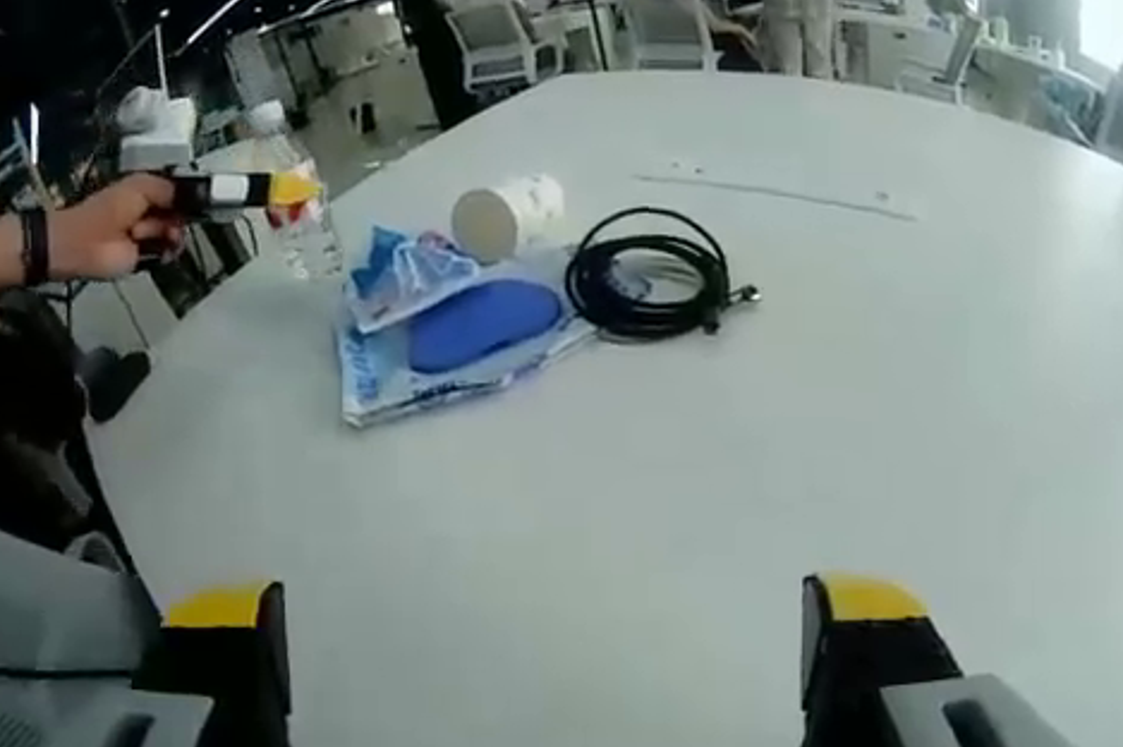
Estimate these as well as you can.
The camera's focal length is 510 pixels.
- How long is the toppled cup from one end to the other?
- Tip to tip, the toppled cup measures about 0.097 metres.
- Give me the depth of the toppled cup.
- The scene depth at the toppled cup is 0.377 metres.
- How far into the scene is the blue pack, counting from the camera?
- The camera sees the blue pack at a depth of 0.340 metres.
